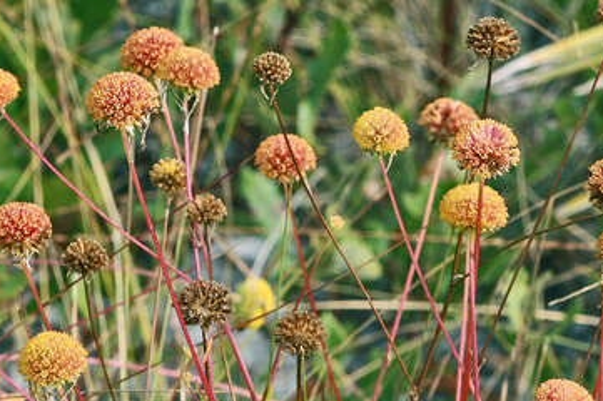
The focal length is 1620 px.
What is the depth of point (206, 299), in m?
0.568
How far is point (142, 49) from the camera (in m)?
0.630
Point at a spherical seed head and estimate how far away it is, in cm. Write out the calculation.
Location: (122, 101)
Endpoints: (87, 101), (157, 99)
Apparent size = sqrt((157 - 87)**2 + (101 - 99)**2) = 70 px
True size ~ 2.6 cm
Distance = focal length * true size / apparent size = 1620 * 2.6 / 70 = 60.2 cm
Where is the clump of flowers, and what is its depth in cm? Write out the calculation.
Location: (468, 208)
Endpoints: (440, 203), (508, 213)
Apparent size = sqrt((508 - 440)**2 + (213 - 203)**2) = 69 px
True size ~ 2.5 cm
Distance = focal length * true size / apparent size = 1620 * 2.5 / 69 = 58.7 cm
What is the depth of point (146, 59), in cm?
63.1
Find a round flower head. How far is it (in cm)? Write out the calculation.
Location: (485, 149)
Endpoints: (453, 146), (518, 152)
Apparent size = sqrt((518 - 453)**2 + (152 - 146)**2) = 65 px
True size ~ 2.3 cm
Distance = focal length * true size / apparent size = 1620 * 2.3 / 65 = 57.3 cm
